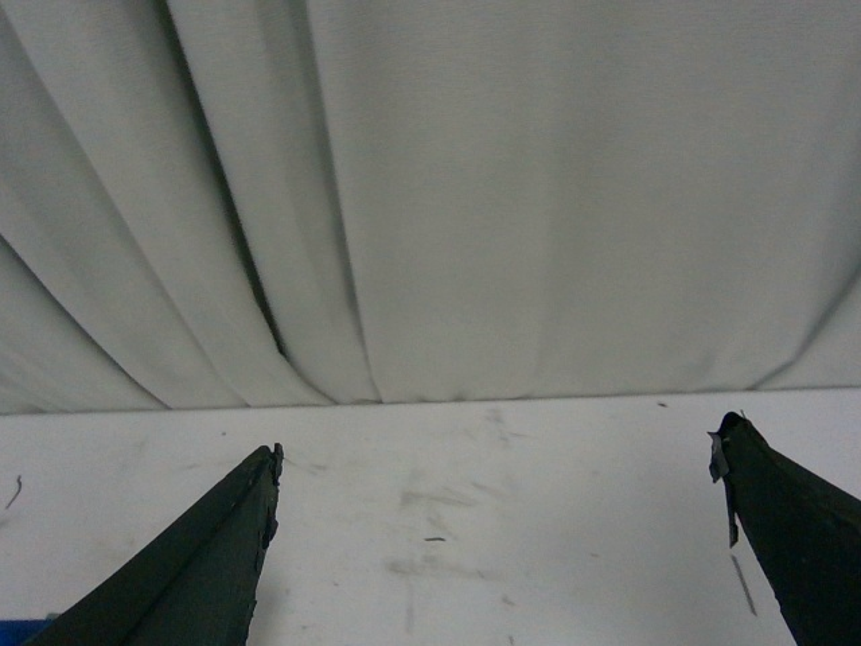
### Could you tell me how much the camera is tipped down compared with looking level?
40 deg

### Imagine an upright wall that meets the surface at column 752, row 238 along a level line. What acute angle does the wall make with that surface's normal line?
83 deg

